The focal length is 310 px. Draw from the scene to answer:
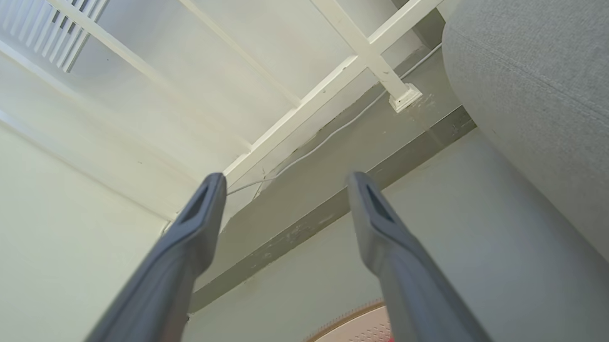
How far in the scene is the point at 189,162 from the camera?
1.159m

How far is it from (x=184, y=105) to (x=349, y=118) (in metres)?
0.490

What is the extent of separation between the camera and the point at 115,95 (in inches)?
38.37

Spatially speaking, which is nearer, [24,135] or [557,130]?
[557,130]

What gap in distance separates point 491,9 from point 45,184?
3.620 feet

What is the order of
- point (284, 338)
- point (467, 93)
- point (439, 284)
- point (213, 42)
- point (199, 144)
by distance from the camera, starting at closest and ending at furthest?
point (439, 284), point (467, 93), point (284, 338), point (213, 42), point (199, 144)

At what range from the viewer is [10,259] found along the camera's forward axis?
2.553 ft

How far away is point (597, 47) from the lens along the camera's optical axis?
23.7 centimetres

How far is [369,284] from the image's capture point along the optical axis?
66.0 cm

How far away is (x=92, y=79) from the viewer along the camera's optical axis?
0.929 meters

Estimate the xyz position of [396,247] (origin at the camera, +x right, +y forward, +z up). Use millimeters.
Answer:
(24, 82, -20)

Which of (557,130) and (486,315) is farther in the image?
(486,315)

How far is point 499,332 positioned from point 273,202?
66.3 cm

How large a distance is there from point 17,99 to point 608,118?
1.178 metres

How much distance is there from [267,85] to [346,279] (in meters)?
0.648

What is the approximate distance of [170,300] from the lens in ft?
0.216

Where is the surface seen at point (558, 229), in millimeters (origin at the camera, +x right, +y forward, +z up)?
(382, 487, -87)

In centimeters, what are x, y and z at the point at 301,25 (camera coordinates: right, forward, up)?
(-0.9, 90.7, 44.2)

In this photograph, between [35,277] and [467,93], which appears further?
[35,277]

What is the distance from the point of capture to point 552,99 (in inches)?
10.48

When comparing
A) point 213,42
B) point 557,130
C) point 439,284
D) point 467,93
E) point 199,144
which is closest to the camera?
point 439,284

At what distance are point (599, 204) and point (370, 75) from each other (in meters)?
0.804

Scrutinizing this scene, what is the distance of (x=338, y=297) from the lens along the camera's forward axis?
0.695 meters
